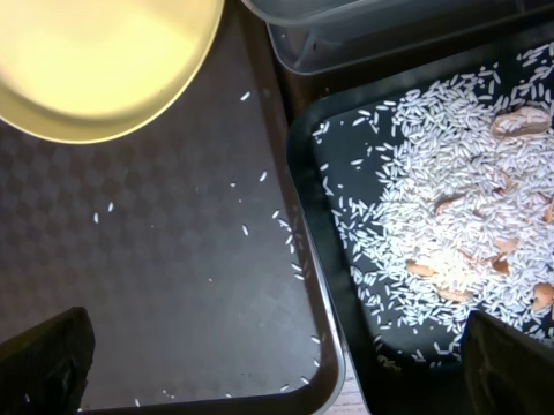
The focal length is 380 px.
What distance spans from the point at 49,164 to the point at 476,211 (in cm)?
26.3

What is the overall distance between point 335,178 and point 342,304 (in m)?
0.074

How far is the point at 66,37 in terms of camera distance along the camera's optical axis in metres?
0.219

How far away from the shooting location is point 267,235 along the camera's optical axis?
230mm

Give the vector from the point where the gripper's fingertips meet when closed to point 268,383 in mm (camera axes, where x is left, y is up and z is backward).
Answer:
(5, -87, -162)

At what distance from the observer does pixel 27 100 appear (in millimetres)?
229

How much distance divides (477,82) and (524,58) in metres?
0.023

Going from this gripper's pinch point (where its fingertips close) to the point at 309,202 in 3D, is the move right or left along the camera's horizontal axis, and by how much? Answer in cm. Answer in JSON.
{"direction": "right", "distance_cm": 2.0}

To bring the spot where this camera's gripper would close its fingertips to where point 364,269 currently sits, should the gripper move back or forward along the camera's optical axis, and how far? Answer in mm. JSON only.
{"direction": "forward", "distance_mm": 131}

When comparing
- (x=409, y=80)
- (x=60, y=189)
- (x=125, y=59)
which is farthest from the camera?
(x=60, y=189)

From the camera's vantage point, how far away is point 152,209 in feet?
0.783

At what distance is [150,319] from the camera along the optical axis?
26.0 cm

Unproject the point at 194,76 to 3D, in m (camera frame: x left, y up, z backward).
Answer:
(0.047, 0.075, -0.213)

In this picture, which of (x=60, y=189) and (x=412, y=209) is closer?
(x=412, y=209)

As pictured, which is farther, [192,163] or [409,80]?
[192,163]

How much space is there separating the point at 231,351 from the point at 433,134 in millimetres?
187

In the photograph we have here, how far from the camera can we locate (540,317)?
0.700ft

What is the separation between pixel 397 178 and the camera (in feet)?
0.685

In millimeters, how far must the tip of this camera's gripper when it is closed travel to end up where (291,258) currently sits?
137

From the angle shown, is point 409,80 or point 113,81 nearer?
point 409,80

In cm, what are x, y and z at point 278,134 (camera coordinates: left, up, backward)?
(-0.1, 4.2, -21.4)

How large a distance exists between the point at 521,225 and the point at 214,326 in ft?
0.639

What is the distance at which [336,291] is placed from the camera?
218 mm

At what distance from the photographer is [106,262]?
25.4 cm

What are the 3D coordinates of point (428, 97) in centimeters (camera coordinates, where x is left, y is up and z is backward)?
(-8.0, 5.8, -19.6)

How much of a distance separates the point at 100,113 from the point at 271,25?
4.55 inches

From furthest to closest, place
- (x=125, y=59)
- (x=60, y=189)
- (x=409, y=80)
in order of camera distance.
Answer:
1. (x=60, y=189)
2. (x=125, y=59)
3. (x=409, y=80)
